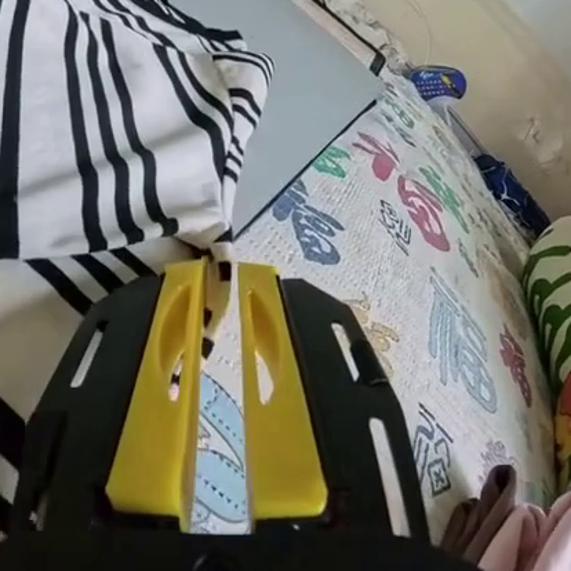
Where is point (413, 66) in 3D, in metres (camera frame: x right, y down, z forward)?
(0.575, -0.925, 1.498)

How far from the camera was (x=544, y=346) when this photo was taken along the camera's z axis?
65.5cm

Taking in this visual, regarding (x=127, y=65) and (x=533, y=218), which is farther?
(x=533, y=218)

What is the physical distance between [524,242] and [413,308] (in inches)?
48.91

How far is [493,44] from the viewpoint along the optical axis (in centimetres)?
141.7

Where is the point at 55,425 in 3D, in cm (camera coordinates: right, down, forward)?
(-4.4, 2.8, 6.5)

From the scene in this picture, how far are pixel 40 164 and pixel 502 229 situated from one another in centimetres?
119.0

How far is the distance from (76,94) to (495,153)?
183.3 centimetres

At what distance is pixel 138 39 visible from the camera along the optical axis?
0.788ft

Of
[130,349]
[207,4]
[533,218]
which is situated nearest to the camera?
[130,349]

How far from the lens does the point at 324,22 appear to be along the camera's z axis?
1.025 metres

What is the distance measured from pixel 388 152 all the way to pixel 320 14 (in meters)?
0.840

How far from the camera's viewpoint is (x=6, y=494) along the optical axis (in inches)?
3.43

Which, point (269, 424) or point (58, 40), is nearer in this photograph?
point (269, 424)

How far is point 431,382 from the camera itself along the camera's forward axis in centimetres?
29.9

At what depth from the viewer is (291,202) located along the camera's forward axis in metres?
0.292

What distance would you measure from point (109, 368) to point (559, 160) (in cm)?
206.0

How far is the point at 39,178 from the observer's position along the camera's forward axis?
14.4 cm

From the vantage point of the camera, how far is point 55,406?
0.068 m

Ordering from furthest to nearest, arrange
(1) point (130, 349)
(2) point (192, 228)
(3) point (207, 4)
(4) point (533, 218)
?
(4) point (533, 218), (3) point (207, 4), (2) point (192, 228), (1) point (130, 349)

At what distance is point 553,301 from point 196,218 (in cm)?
76.4

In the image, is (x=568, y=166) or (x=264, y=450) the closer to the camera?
(x=264, y=450)

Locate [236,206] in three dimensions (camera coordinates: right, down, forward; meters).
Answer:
(-0.030, -0.049, 0.235)
